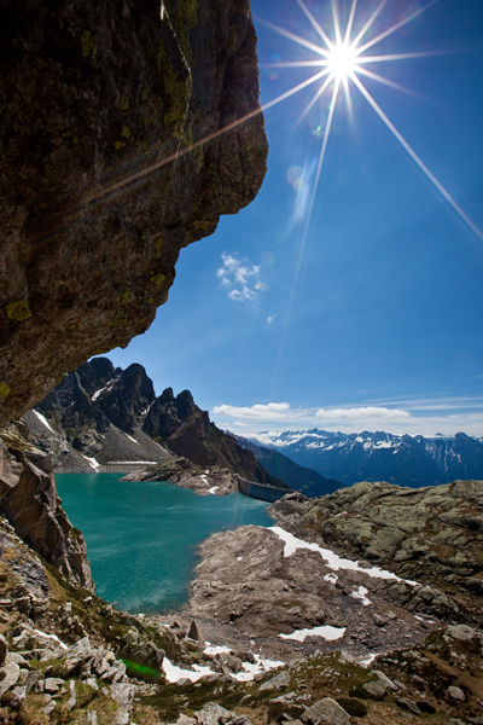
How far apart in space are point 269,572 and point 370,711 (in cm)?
3622

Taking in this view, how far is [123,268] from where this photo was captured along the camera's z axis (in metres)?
13.5

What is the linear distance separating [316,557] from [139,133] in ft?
192

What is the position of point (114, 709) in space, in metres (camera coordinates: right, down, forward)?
(-3.93, 10.72, 8.98)

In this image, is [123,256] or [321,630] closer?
[123,256]

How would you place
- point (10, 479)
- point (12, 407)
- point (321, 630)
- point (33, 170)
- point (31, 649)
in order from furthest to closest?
point (321, 630)
point (10, 479)
point (12, 407)
point (31, 649)
point (33, 170)

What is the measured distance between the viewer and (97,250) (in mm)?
11773

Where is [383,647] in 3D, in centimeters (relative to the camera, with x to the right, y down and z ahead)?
(1270, 2545, 2602)

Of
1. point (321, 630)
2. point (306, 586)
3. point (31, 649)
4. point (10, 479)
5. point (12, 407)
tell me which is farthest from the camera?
point (306, 586)

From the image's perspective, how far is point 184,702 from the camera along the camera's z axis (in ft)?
40.9

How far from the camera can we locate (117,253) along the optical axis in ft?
41.7

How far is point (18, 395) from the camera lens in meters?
13.1

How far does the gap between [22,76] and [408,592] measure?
5289cm

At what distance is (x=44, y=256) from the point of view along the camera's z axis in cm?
1000

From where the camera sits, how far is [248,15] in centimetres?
1720

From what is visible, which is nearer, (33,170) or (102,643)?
(33,170)

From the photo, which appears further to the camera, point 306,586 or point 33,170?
point 306,586

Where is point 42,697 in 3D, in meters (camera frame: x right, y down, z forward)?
(-5.41, 9.13, 7.92)

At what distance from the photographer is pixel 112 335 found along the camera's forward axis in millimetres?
15805

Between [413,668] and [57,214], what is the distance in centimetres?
2611

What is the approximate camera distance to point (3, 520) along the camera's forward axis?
19359 millimetres

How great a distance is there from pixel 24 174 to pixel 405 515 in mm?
70332

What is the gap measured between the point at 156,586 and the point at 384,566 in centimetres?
3404
